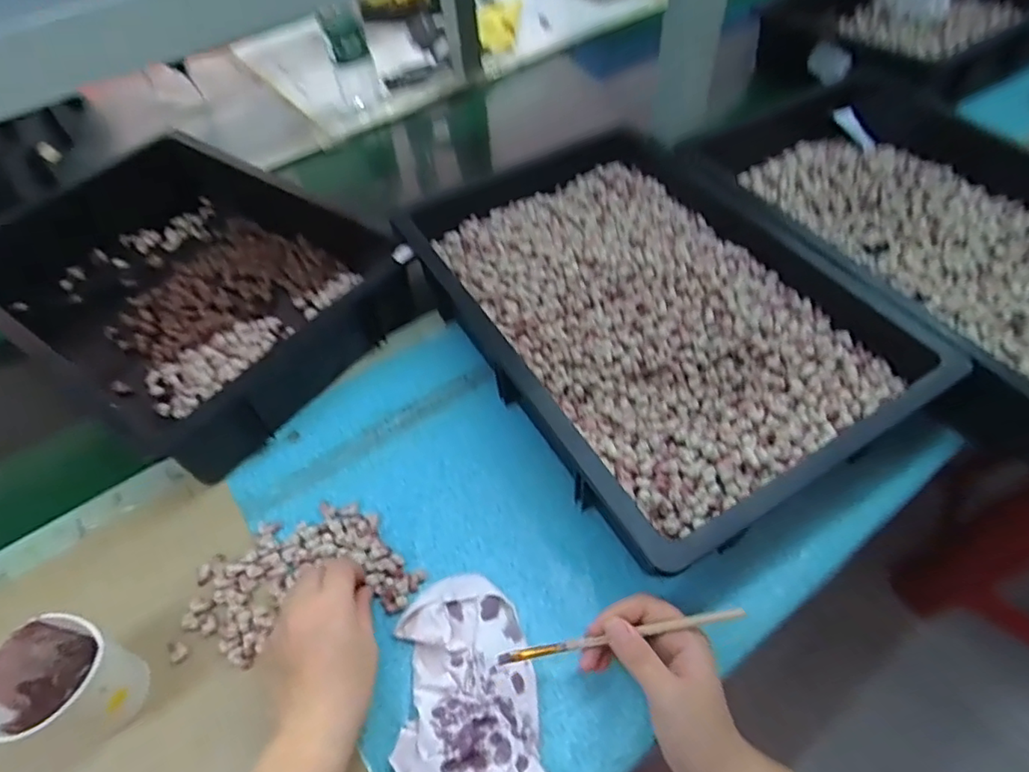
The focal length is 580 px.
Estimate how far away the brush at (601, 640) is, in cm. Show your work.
Edges: (496, 659), (744, 612)
Real size across the view ≈ 16.5 cm
Apparent size = √((744 − 496)² + (659 − 612)²) = 252 px
Distance from the camera = focal length × real size / apparent size = 580 × 16.5 / 252 = 38.0 cm
